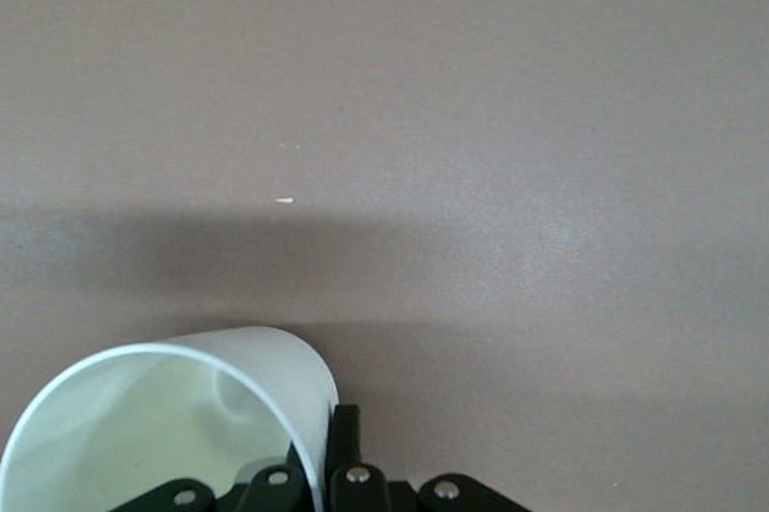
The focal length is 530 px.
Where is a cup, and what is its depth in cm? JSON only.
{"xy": [201, 406], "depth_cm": 20.1}
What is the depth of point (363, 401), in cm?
19.9
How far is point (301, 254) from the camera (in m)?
0.20
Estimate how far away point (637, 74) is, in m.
0.20
